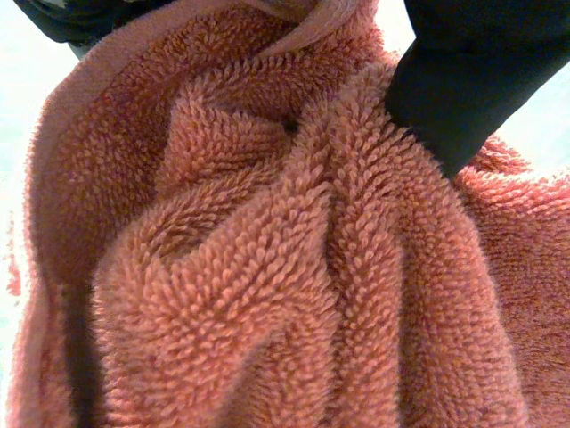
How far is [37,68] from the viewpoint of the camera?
65.3 cm

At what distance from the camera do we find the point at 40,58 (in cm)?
66.3

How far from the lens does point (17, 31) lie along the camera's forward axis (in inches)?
26.41

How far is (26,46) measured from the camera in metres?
0.664
